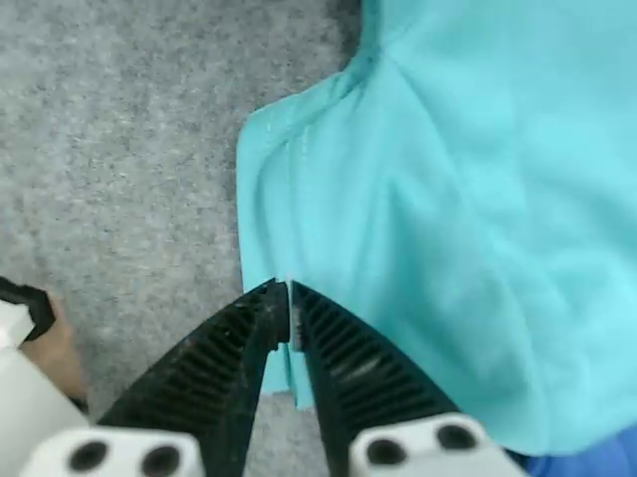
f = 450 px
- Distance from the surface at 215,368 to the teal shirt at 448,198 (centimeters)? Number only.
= 9.0
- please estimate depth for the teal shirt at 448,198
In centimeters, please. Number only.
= 14.5
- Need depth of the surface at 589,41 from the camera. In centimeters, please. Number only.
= 13.7
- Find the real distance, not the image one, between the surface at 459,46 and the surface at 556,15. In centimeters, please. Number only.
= 3.3
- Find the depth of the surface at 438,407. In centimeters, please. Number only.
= 8.5
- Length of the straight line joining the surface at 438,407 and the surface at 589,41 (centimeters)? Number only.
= 12.1
